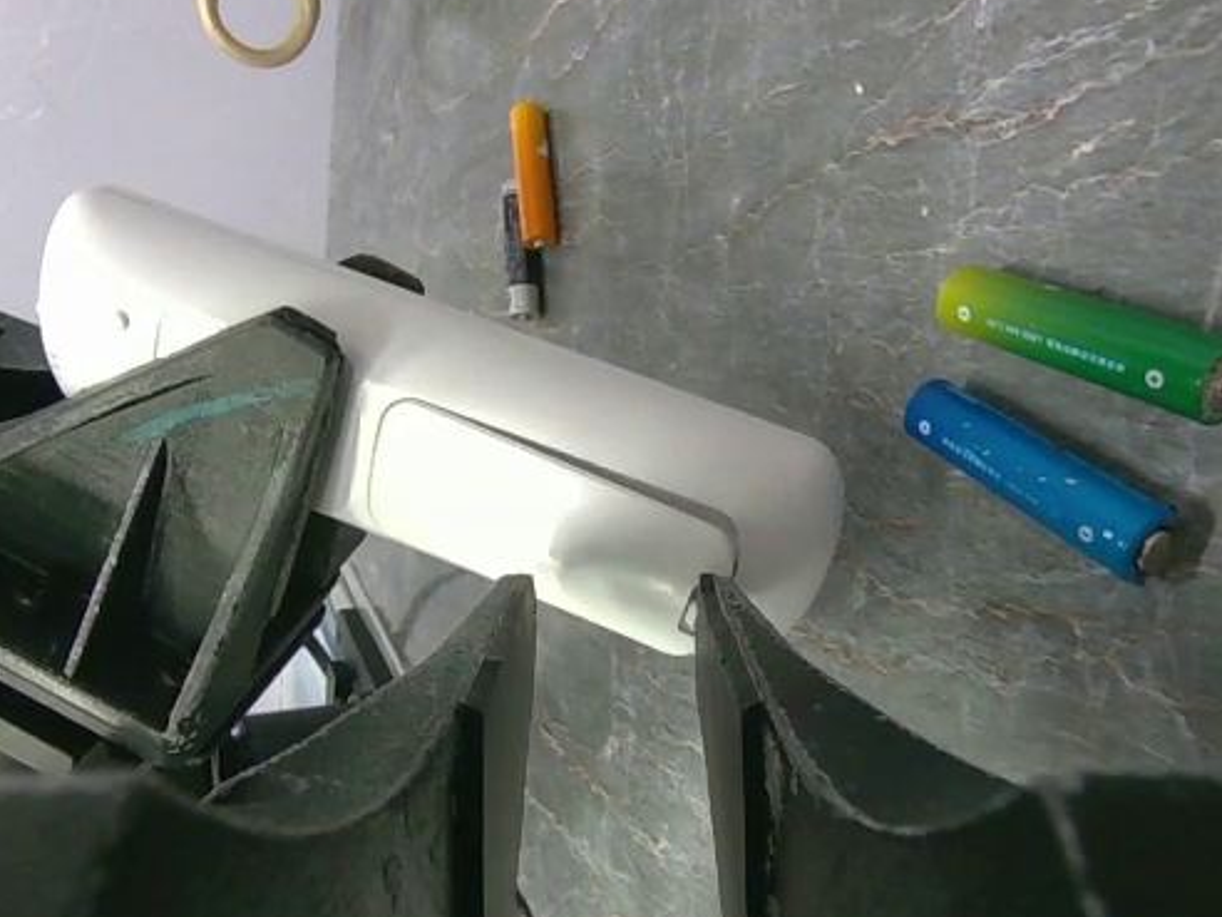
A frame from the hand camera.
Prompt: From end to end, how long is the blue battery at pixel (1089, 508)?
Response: 4.2 cm

